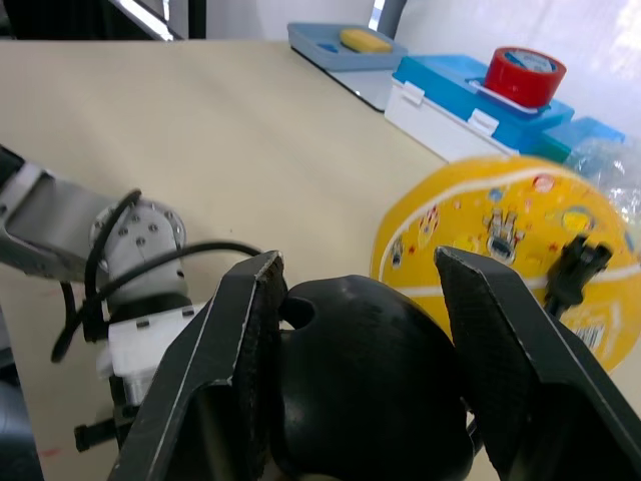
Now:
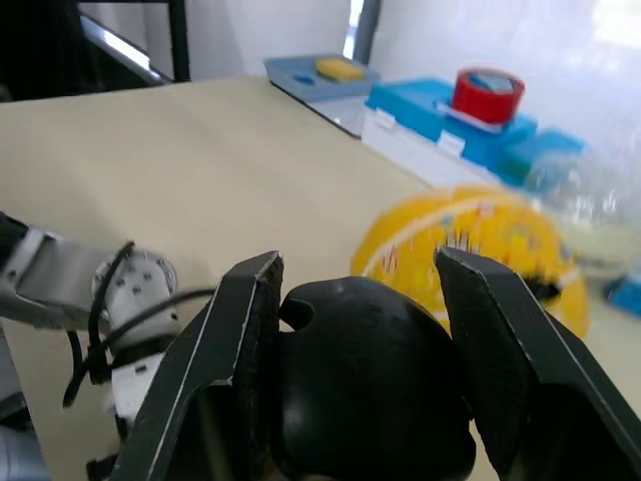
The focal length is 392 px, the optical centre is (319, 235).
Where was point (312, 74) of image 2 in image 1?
[336, 44]
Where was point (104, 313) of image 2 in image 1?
[103, 263]
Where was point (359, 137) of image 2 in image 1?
[382, 112]
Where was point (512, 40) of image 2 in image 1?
[551, 24]
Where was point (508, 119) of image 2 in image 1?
[545, 102]
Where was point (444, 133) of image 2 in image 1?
[476, 112]
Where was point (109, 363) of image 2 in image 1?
[106, 319]
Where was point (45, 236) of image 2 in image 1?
[43, 173]
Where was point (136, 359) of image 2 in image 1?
[137, 316]
